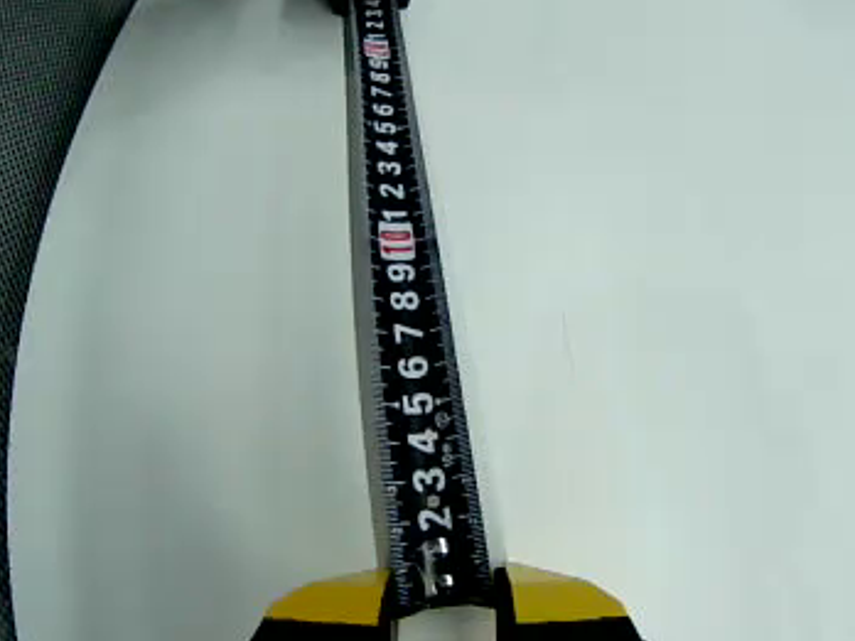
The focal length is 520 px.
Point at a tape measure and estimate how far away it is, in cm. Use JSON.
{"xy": [413, 408], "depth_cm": 13.2}
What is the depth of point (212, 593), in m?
0.121
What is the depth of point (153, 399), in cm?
14.4
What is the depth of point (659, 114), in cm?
18.6
